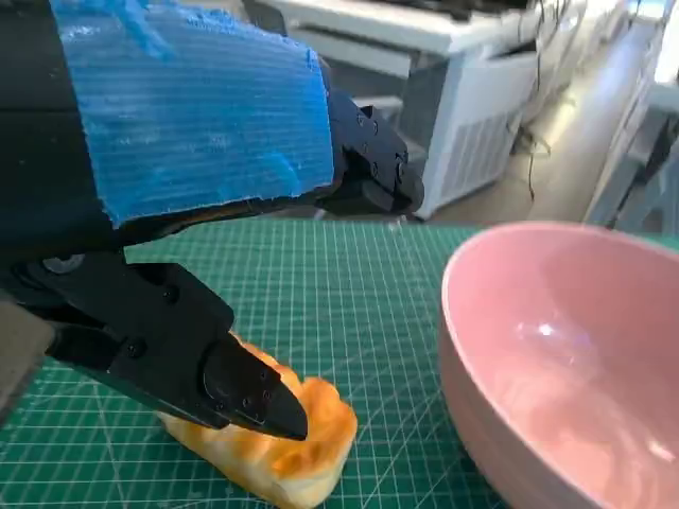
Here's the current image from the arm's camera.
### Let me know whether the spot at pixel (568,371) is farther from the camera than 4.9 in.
Yes.

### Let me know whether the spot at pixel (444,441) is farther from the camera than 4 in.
Yes.

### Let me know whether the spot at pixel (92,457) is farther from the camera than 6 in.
Yes.

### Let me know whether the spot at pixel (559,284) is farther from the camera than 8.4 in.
Yes.

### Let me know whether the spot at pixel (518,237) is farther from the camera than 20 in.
No.

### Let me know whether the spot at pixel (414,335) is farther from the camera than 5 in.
Yes.

